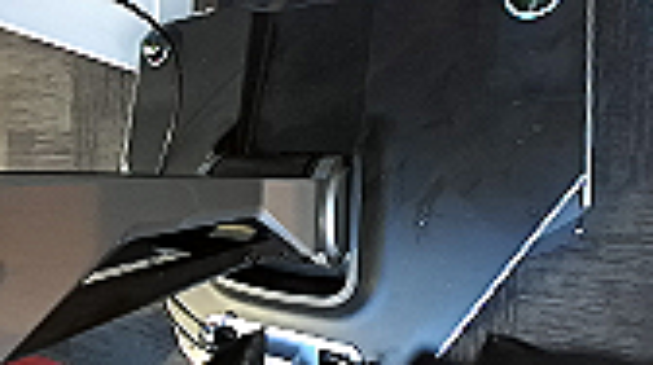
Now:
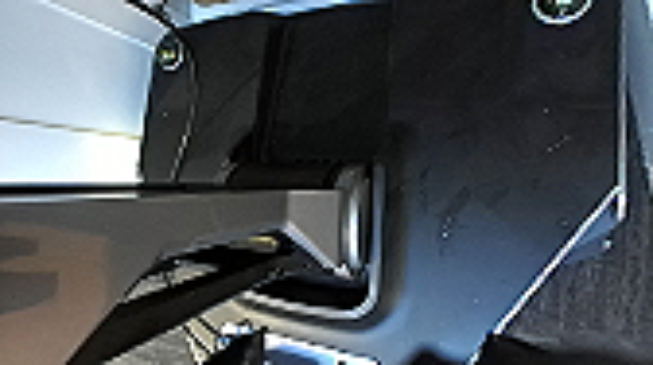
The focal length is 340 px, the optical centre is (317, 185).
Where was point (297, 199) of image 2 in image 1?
[272, 188]
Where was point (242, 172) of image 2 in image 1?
[224, 164]
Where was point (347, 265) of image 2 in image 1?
[325, 254]
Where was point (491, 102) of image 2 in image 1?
[465, 95]
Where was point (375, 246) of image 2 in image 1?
[352, 235]
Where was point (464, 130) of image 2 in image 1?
[439, 122]
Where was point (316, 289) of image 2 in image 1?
[296, 278]
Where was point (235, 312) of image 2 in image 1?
[217, 303]
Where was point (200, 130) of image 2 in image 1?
[184, 124]
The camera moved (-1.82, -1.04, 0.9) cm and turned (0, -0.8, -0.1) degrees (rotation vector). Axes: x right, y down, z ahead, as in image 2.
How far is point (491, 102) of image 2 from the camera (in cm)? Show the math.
In image 1: (465, 95)
Lens distortion: small
With the camera's turn undone = (465, 95) rotated by (0, 0.8, 0.1) degrees = (471, 95)
Parallax in x = 471 - 491 = -20 px
Pixels from centre = 471 - 317 = 154 px
Depth = (focal length * move right - pixels from centre * move ahead) / parallax = (340 * (-1.82) - 154 * 0.9) / (-20) = (-618.8 - 138.6) / (-20) = -757.4 / (-20) = 37.9 cm
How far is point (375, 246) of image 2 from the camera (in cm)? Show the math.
In image 1: (352, 235)
Lens distortion: small
With the camera's turn undone = (352, 235) rotated by (0, 0.8, 0.1) degrees = (357, 235)
Parallax in x = 357 - 375 = -18 px
Pixels from centre = 357 - 317 = 40 px
Depth = (focal length * move right - pixels from centre * move ahead) / parallax = (340 * (-1.82) - 40 * 0.9) / (-18) = (-618.8 - 36) / (-18) = -654.8 / (-18) = 36.4 cm
